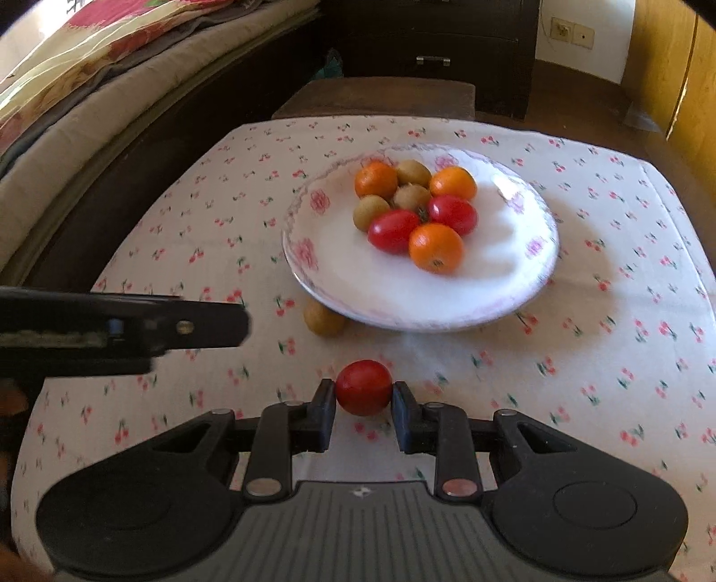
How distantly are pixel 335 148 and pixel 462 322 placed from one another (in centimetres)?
26.2

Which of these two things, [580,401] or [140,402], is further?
[140,402]

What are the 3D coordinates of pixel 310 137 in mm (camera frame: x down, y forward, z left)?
(-203, 351, 60)

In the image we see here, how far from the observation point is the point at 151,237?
0.277 metres

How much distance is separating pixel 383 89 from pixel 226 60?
0.277 m

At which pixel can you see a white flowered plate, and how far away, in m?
(384, 291), 0.209 m

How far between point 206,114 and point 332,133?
218mm

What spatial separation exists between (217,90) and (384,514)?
0.561 m

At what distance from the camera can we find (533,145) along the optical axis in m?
0.297

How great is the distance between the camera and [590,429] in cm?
15.0

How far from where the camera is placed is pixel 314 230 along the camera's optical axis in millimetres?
232

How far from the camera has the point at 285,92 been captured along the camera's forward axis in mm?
586

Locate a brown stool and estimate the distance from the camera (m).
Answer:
[376,96], 0.399 m

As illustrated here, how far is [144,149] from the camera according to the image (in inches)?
12.08

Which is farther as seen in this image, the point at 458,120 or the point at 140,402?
the point at 458,120

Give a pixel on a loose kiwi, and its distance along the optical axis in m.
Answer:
(322, 320), 0.188 m

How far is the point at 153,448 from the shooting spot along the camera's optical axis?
2.47 inches

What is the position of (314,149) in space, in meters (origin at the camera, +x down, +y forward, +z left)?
(-0.178, 0.334, 0.052)

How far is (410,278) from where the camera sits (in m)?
0.214

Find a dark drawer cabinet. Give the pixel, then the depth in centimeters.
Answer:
[429, 40], 65.2 centimeters

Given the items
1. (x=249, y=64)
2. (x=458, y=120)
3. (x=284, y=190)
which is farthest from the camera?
(x=249, y=64)
